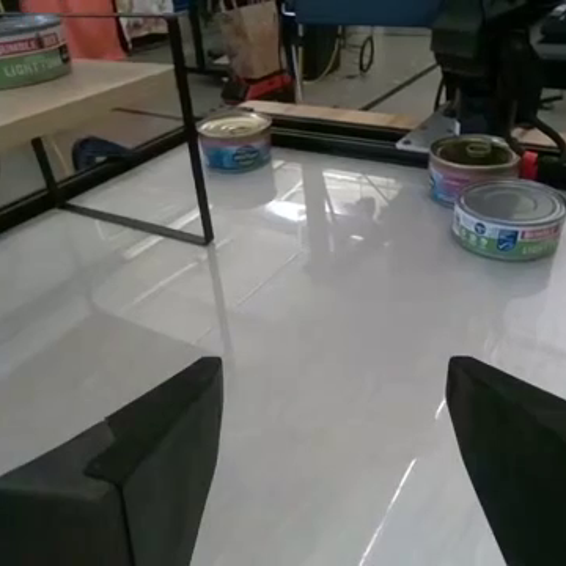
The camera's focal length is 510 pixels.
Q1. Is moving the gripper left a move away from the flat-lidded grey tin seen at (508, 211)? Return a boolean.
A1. True

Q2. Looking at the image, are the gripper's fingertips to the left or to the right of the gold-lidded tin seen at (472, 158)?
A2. Left

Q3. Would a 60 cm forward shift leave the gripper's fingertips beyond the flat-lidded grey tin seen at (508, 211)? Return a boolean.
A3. True

